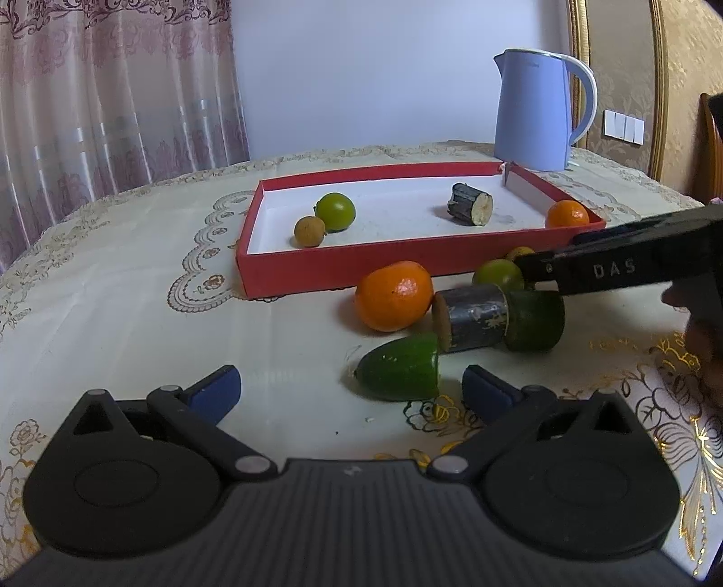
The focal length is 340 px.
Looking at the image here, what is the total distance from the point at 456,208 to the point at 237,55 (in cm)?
125.4

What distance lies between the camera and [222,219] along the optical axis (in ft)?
1.222

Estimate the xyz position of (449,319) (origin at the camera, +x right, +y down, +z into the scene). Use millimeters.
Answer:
(48, 16, 164)

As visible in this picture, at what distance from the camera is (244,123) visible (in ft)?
3.997

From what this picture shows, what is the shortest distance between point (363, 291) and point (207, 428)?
0.120 m

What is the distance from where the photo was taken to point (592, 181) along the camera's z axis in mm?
481

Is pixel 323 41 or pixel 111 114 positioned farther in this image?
pixel 323 41

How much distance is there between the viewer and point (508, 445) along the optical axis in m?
0.064

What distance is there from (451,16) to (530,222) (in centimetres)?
100.2

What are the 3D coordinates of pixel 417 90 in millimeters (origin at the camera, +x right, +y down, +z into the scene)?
(226, -693, 1031)

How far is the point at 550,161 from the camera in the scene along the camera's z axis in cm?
51.8

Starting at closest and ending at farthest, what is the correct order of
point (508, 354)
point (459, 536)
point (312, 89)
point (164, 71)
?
point (459, 536), point (508, 354), point (164, 71), point (312, 89)

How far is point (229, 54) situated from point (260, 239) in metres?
1.208

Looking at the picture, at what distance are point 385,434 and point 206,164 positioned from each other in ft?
4.137

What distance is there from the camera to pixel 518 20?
30.09 inches

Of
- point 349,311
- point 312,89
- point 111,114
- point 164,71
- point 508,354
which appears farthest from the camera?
point 312,89

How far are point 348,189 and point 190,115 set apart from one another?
986 mm

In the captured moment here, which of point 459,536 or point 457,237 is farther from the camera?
point 457,237

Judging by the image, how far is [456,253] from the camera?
229mm

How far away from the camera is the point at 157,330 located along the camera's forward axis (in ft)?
0.672

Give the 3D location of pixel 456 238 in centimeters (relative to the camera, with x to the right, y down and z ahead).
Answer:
(7.0, -3.3, 22.1)

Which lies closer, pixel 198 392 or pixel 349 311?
pixel 198 392

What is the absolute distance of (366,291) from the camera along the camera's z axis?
180 millimetres
